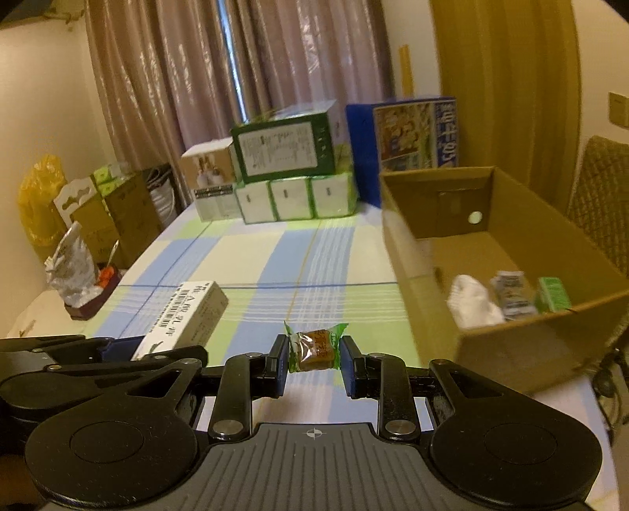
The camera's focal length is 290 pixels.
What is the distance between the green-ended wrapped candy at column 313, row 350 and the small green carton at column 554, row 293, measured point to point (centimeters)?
31.6 cm.

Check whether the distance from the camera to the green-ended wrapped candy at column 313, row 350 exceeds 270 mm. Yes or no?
No.

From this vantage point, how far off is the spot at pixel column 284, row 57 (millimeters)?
1236 mm.

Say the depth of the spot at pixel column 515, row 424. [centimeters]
5.0 cm.

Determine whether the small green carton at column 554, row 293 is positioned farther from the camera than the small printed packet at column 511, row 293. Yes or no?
No.

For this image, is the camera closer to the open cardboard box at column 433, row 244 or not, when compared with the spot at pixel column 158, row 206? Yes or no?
Yes.

